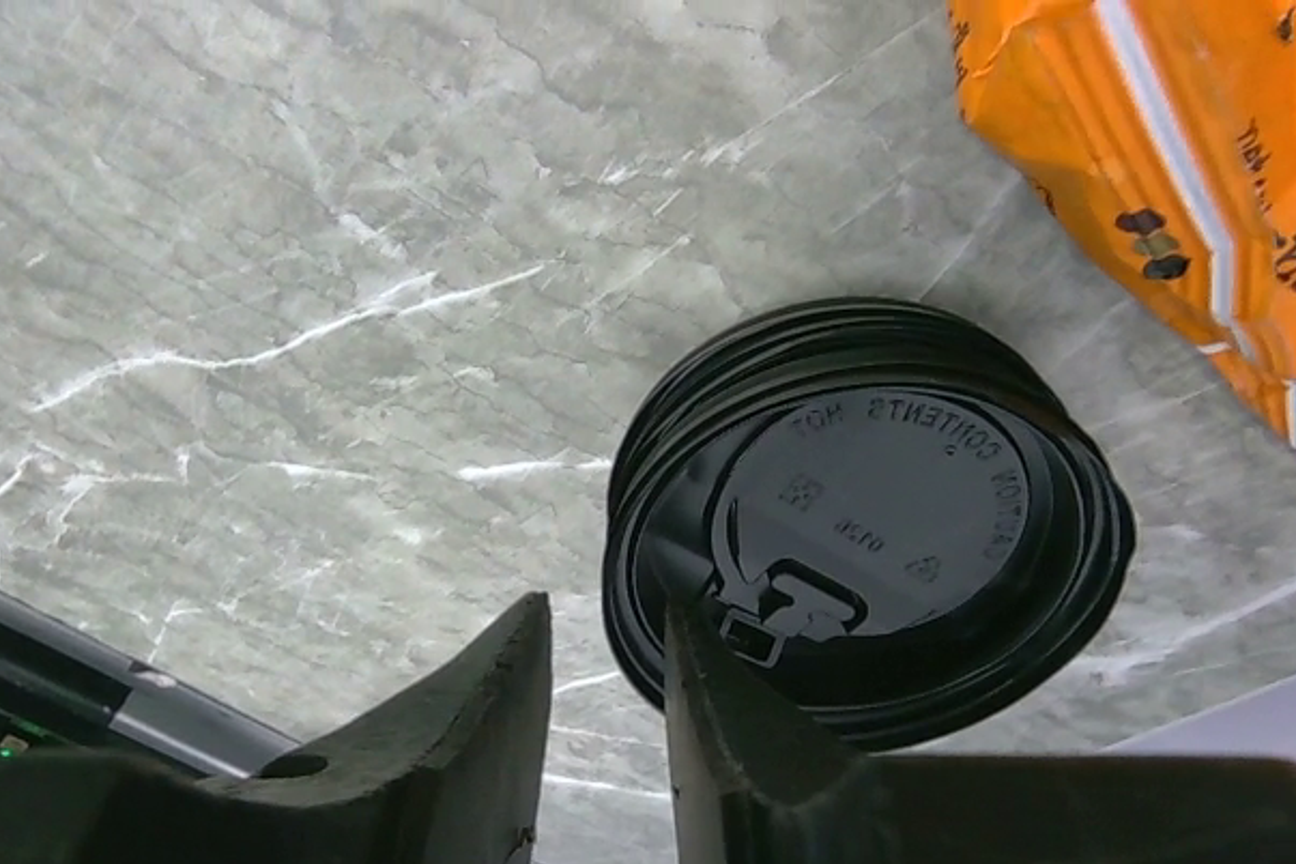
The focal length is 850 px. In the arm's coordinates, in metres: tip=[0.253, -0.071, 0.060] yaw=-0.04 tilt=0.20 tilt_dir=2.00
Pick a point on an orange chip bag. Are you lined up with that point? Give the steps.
Orange chip bag: pixel (1150, 117)
Where the gripper would land: (611, 581)
Gap right in the image ≈ 0.065 m
Gap up in the image ≈ 0.084 m
Image right, in the arm's axes = (cos(yaw), sin(yaw)) = (cos(-0.04), sin(-0.04)) = (0.999, -0.040)
Image up, in the arm's axes = (-sin(yaw), cos(yaw)) = (0.040, 0.999)
Move = gap right × image right + gap up × image up = 0.065 × (0.999, -0.040) + 0.084 × (0.040, 0.999) = (0.068, 0.081) m
Goal = tip + move = (0.253, -0.071) + (0.068, 0.081) = (0.321, 0.010) m
Length of the move = √(0.068² + 0.081²) = 0.106 m
Lined up (within 0.02 m)? 0.106 ≥ 0.02, so no
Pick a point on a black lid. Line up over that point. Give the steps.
Black lid: pixel (856, 478)
Where the gripper would land: (611, 581)
Gap right in the image ≈ 0.043 m
Gap up in the image ≈ 0.018 m
Image right, in the arm's axes = (cos(yaw), sin(yaw)) = (cos(-0.04), sin(-0.04)) = (0.999, -0.040)
Image up, in the arm's axes = (-sin(yaw), cos(yaw)) = (0.040, 0.999)
Move = gap right × image right + gap up × image up = 0.043 × (0.999, -0.040) + 0.018 × (0.040, 0.999) = (0.044, 0.016) m
Goal = tip + move = (0.253, -0.071) + (0.044, 0.016) = (0.297, -0.055) m
Length of the move = √(0.044² + 0.016²) = 0.047 m
Lined up to begin with (within 0.02 m)? 0.047 ≥ 0.02, so no
